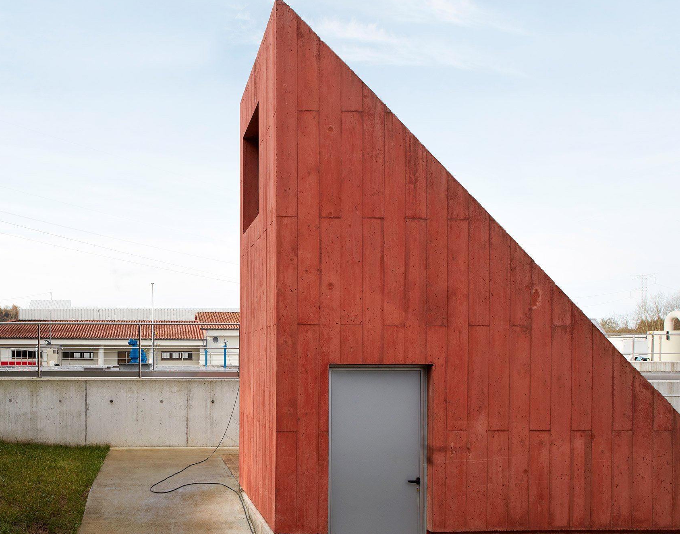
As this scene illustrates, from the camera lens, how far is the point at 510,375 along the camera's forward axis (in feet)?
23.6

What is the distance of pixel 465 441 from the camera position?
7.07 metres

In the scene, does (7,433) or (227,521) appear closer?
(227,521)

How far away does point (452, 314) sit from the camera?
7.18m

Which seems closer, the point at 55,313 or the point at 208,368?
the point at 208,368

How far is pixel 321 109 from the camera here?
7.18 m

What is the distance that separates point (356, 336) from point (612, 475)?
125 inches

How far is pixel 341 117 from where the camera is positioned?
7198 mm

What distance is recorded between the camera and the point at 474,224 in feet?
23.9

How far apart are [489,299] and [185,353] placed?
129ft

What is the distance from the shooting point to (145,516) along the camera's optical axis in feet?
31.1

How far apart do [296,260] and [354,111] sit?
5.51ft

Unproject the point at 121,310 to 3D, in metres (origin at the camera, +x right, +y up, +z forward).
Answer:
(-18.01, -3.57, 56.67)

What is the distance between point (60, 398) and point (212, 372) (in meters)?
7.98

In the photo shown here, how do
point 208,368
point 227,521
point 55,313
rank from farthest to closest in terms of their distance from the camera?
point 55,313 > point 208,368 > point 227,521

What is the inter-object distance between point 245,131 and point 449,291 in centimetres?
426

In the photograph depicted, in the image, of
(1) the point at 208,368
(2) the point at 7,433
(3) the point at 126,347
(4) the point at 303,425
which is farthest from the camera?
(3) the point at 126,347

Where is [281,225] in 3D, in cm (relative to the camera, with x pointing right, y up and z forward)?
(-59, 42, 701)

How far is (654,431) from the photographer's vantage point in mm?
7233

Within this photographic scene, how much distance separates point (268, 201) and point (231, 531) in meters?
4.44

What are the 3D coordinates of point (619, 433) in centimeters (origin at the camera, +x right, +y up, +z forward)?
(302, -180, 722)

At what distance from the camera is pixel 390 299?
280 inches
